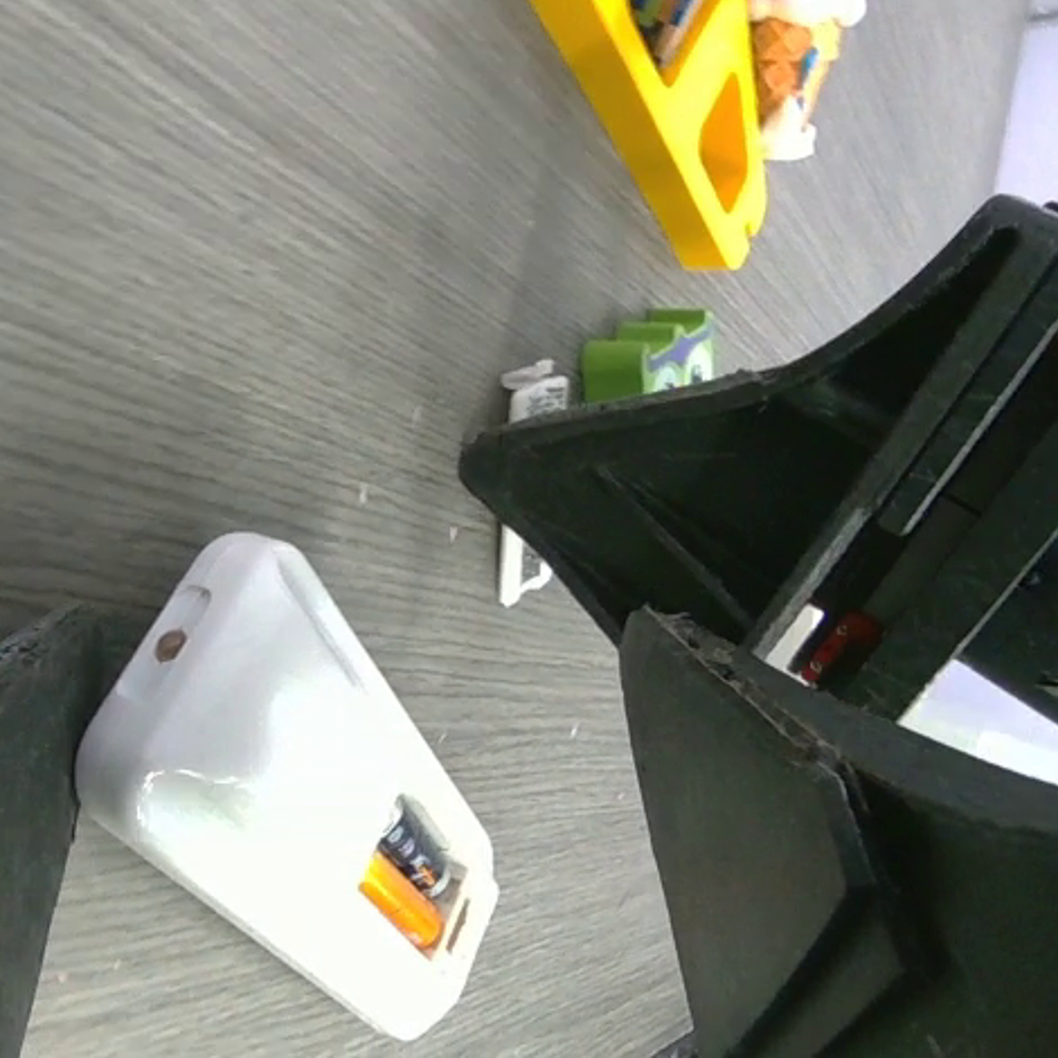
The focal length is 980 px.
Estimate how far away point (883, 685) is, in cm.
16.3
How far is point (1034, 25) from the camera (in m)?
0.760
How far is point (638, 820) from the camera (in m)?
0.338
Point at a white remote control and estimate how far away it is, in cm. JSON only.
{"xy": [264, 800], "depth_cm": 14.6}
